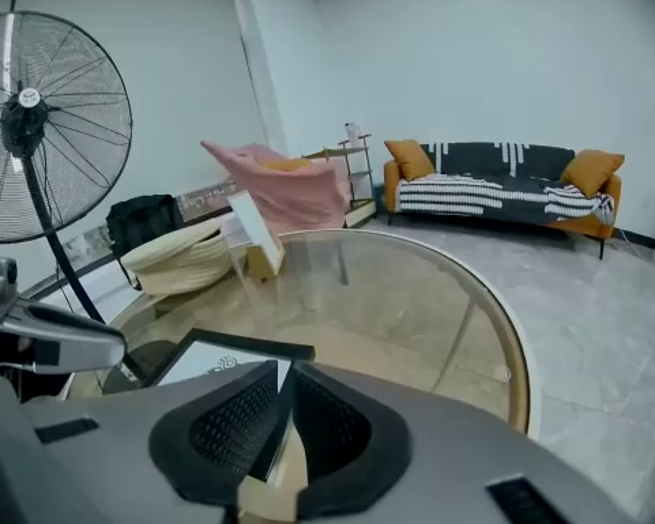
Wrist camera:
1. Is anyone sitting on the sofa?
No, nobody is sitting on the sofa.
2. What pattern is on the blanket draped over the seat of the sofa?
Black and white stripes
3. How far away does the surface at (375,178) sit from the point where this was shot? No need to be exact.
The camera is 2294 mm from the surface at (375,178).
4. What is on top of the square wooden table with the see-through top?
The table with the see-through top is round, not square, and it has a black-framed item and a small stand on it.
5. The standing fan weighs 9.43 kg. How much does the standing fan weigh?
The standing fan weighs 9.43 kg.
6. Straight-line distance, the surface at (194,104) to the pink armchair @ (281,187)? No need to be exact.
It comes to 1020 mm.
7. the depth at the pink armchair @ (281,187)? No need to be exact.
The depth is 902 mm.
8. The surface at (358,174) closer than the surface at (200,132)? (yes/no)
No
